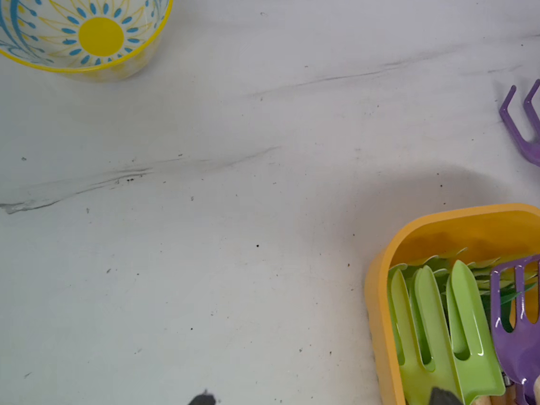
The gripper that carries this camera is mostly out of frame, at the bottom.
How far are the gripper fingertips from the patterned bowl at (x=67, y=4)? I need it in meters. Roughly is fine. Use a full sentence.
Measured at the fingertips, my distance to the patterned bowl at (x=67, y=4) is 0.32 m.

